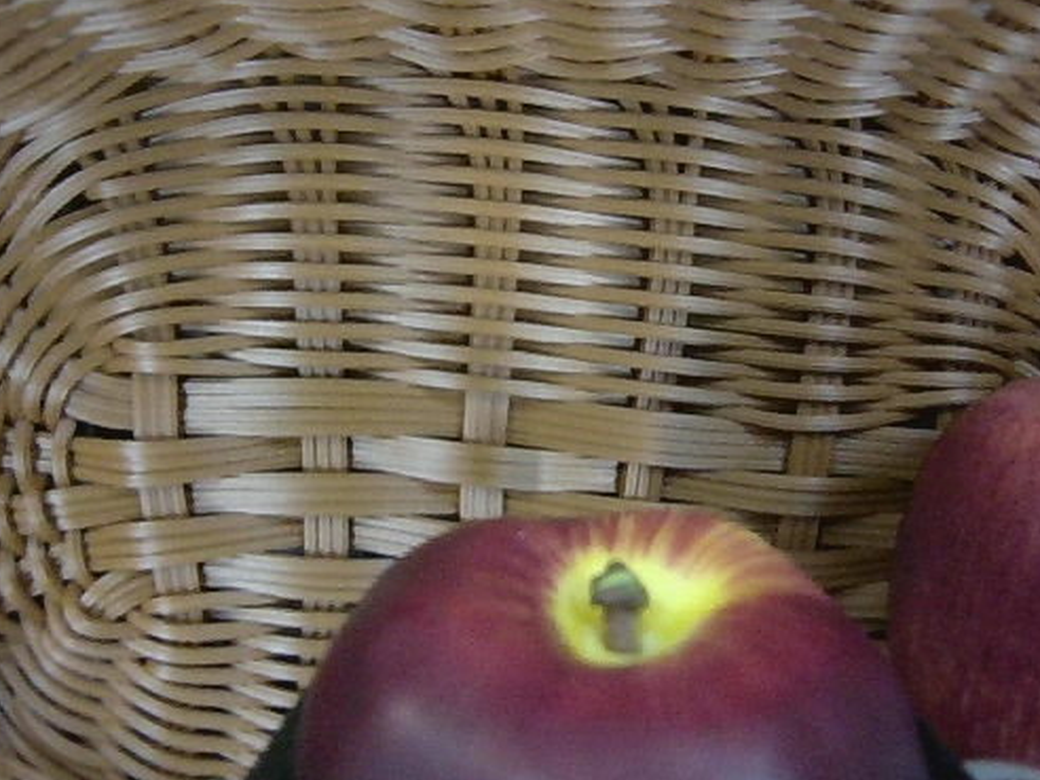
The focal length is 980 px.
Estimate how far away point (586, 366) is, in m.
0.195
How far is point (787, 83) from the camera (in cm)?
18.9
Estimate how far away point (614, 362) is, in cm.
19.4
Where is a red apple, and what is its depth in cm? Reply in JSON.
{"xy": [618, 681], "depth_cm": 11.1}
